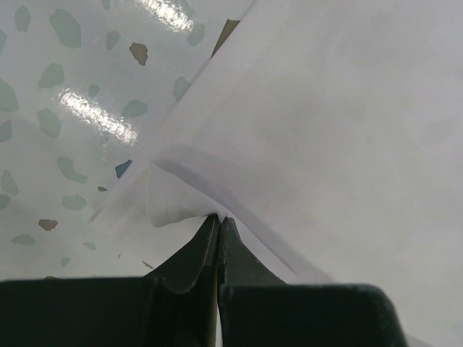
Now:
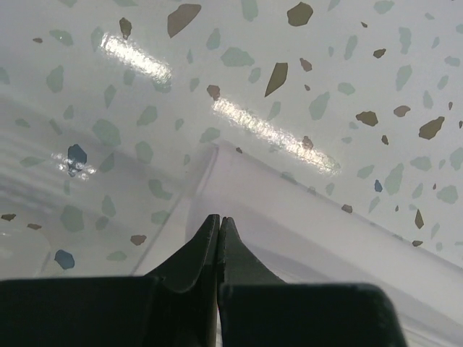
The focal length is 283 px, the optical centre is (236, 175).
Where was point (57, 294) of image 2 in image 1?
on the gripper
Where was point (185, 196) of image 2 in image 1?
[103, 182]
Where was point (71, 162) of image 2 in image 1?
out of view
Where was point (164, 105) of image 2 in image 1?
[73, 64]
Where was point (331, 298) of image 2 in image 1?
on the gripper
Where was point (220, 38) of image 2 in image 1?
out of view
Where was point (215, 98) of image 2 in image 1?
[140, 62]
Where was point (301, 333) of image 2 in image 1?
on the gripper
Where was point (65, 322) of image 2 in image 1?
on the gripper
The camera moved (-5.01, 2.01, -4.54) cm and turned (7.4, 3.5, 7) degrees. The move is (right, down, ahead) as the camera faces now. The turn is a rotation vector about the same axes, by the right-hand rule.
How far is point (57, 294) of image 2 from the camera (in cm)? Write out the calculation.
Same point in image 1: it moves with the camera, so can't triangulate
Estimated depth ≈ 3.2 cm
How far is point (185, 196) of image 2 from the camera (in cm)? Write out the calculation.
Same point in image 1: (103, 182)
Lens distortion: small
With the camera's turn undone = (103, 182) rotated by (-7.4, -3.5, -7) degrees = (83, 238)
Parallax in x = 83 - 185 = -102 px
Pixels from centre = 83 - 236 = -153 px
Depth = (focal length * move right - pixels from centre * move ahead) / parallax = (283 * (-5.01) - (-153) * (-4.54)) / (-102) = (-1417.83 - 694.62) / (-102) = -2112.45 / (-102) = 20.7 cm
